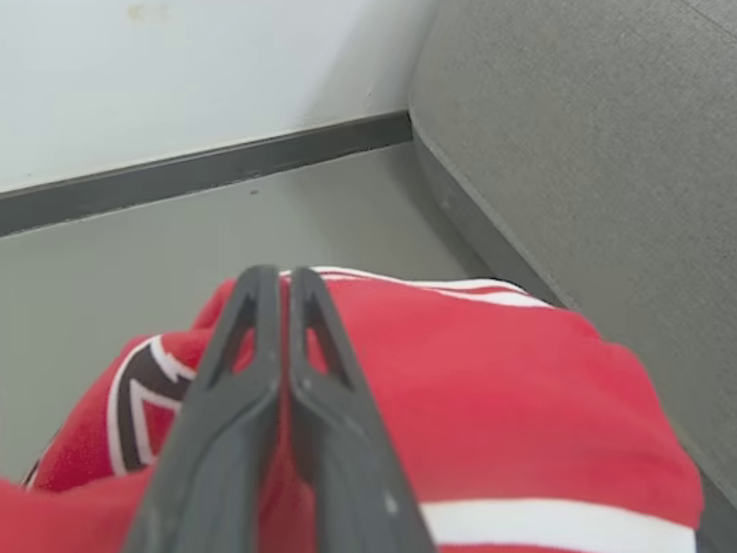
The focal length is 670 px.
[INFO] larger camera distance the surface at (29,301) or the surface at (662,72): The surface at (29,301).
[INFO] larger camera distance the surface at (490,186) or the surface at (308,215): The surface at (308,215).
[INFO] larger camera distance the surface at (712,296) or the surface at (442,124): The surface at (442,124).
[INFO] the surface at (22,289) camera range: 21.5 inches.
